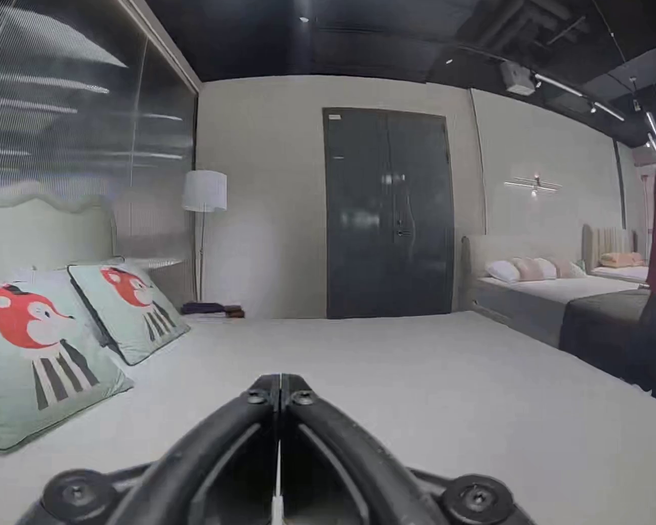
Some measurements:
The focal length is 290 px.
The point at 286,176 appears at a camera distance of 284 cm.
The depth of the point at 281,233 is 288 cm.
How much farther the point at 380,245 is than the point at 130,72 from the camera: 164 cm.
Measured from the camera, the point at 287,337 is 110 cm away.
Between the point at 124,97 and the point at 281,233, the distance is 191 cm.
The distance from the camera to the point at 461,151 exceeds that to the point at 124,97 by 168 cm.
